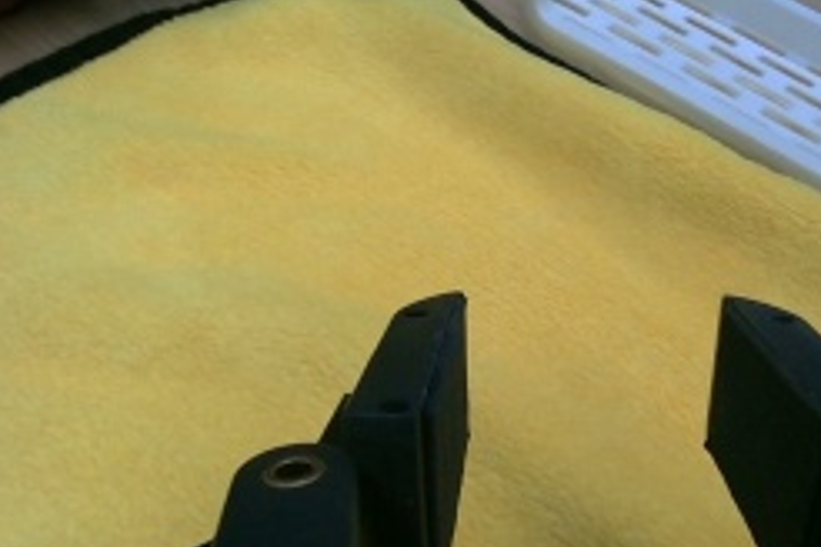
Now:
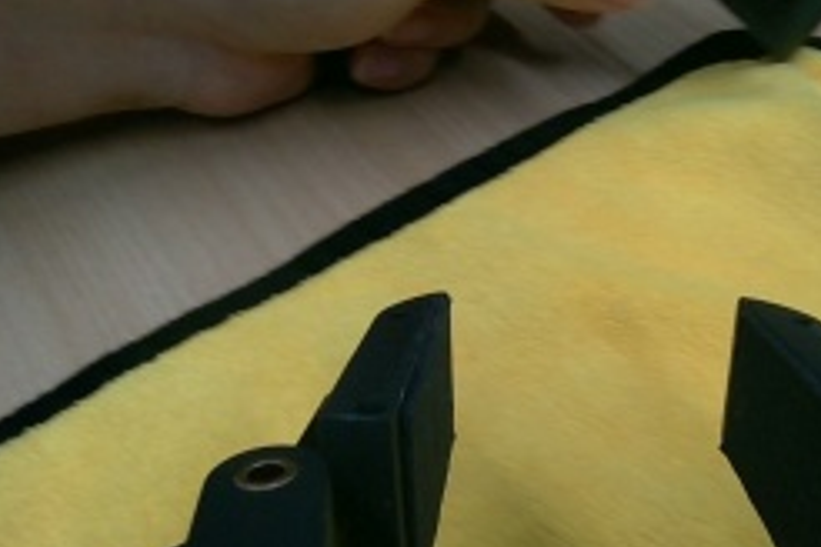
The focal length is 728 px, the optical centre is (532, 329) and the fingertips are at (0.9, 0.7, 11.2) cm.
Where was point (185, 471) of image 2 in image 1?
out of view
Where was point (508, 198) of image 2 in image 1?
[80, 88]
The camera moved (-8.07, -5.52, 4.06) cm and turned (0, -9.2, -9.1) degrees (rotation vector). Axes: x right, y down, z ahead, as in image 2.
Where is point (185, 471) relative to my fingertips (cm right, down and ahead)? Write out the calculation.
In image 1: out of view, so can't triangulate
Estimated depth ~ 14.4 cm
Right of the camera = (x - centre x) * depth / focal length = (185 - 532) * 14.4 / 728 = -6.9 cm
Down from the camera = (y - centre y) * depth / focal length = (471 - 329) * 14.4 / 728 = 2.8 cm
Offset = (right, down, depth) - fingertips = (-6.9, 2.8, 14.4) - (0.9, 0.7, 11.2) = (-7.8, 2.1, 3.2) cm
Between the fingers? no
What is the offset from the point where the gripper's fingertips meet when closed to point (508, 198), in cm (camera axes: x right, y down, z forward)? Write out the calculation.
In image 1: (80, 88)
Lens distortion: small
Corrected for the turn = (80, 88) rotated by (0, 9.2, 9.1) degrees = (267, 52)
Shift in x = 267 - 508 = -241 px
Pixels from centre = 267 - 532 = -265 px
Depth = (focal length * move right - pixels from centre * move ahead) / shift = (728 * (-8.07) - (-265) * 4.06) / (-241) = (-5874.96 - (-1075.9)) / (-241) = -4799.06 / (-241) = 19.9 cm
Right of the camera = (x - centre x) * depth / focal length = (508 - 532) * 19.9 / 728 = -0.7 cm
Down from the camera = (y - centre y) * depth / focal length = (198 - 329) * 19.9 / 728 = -3.6 cm
Offset = (right, down, depth) - fingertips = (-0.7, -3.6, 19.9) - (0.9, 0.7, 11.2) = (-1.6, -4.3, 8.7) cm
Between the fingers? no
